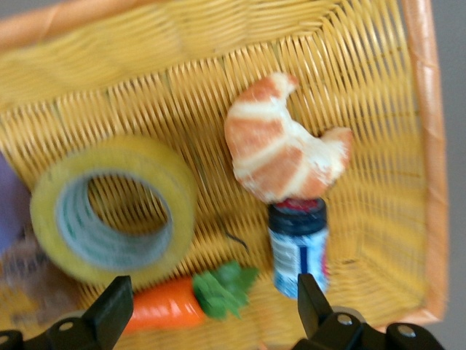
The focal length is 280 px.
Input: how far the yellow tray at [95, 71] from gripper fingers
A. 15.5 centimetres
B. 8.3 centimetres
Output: A. 15.5 centimetres
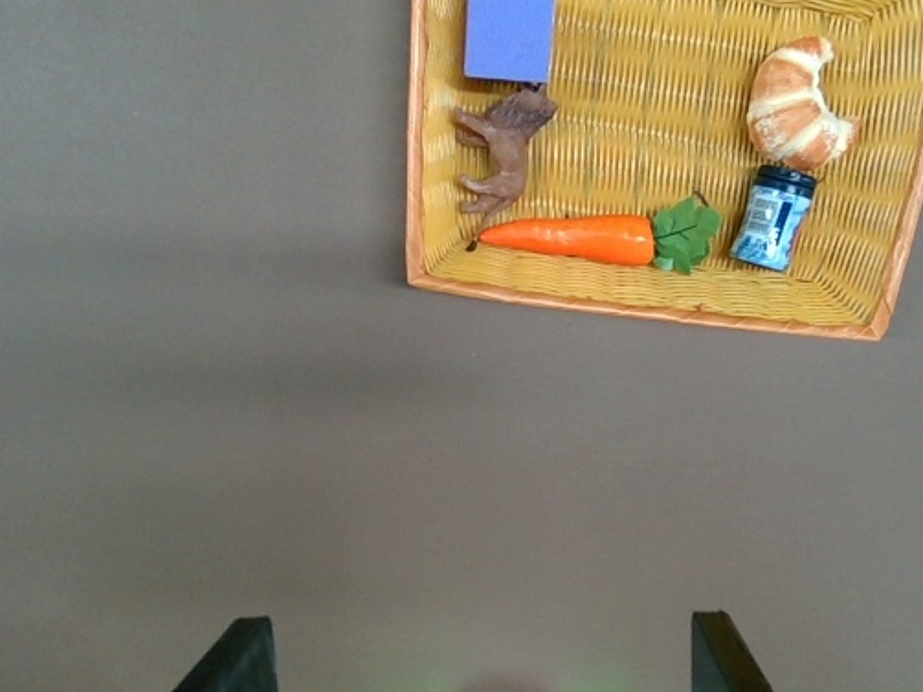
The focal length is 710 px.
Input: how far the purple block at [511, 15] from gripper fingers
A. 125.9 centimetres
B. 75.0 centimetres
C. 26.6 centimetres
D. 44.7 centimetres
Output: D. 44.7 centimetres
